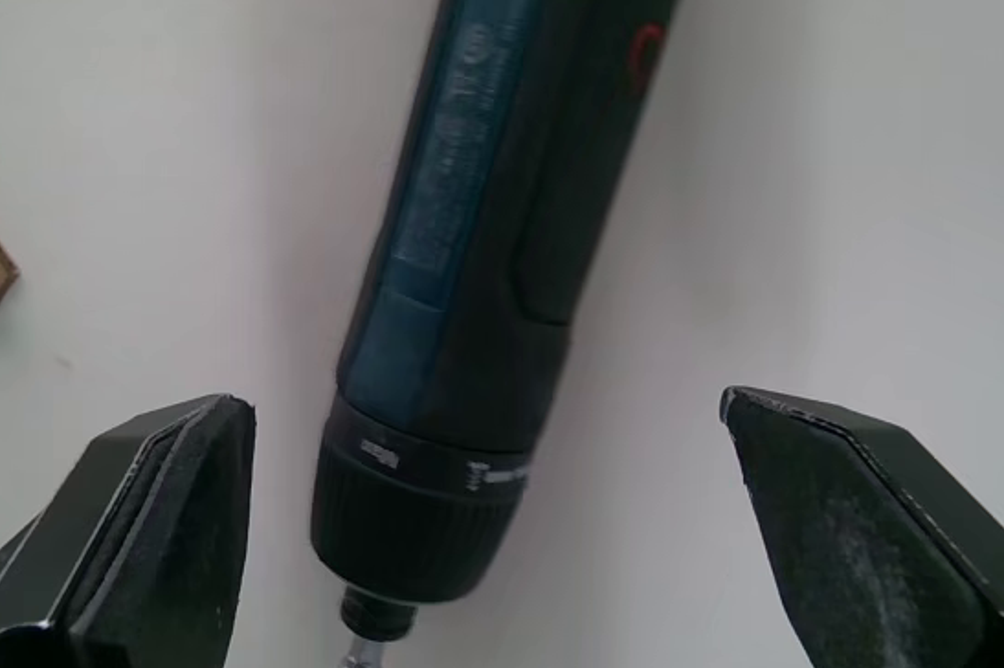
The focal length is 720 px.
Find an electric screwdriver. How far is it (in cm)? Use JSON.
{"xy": [490, 243], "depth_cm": 11.8}
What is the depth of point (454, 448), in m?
0.13
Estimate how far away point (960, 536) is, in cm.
6.3
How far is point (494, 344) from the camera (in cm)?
12.3
